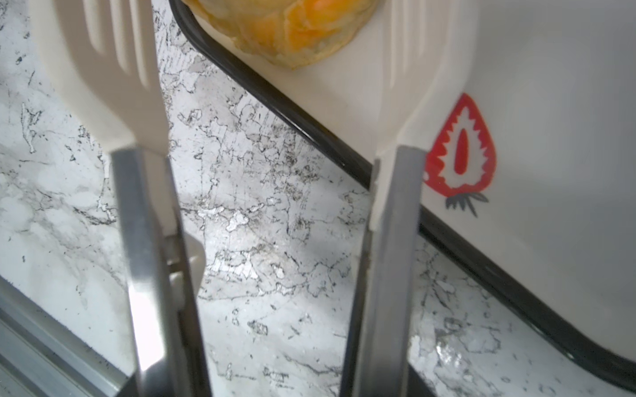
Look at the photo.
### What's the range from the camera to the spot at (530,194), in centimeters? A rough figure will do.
approximately 13 cm

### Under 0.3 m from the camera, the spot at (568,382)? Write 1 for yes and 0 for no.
1

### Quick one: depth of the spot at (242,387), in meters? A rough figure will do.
approximately 0.16 m

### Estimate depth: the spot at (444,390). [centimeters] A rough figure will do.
approximately 15 cm

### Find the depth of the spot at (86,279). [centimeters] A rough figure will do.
approximately 17 cm

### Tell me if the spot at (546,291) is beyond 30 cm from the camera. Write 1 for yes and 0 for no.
0

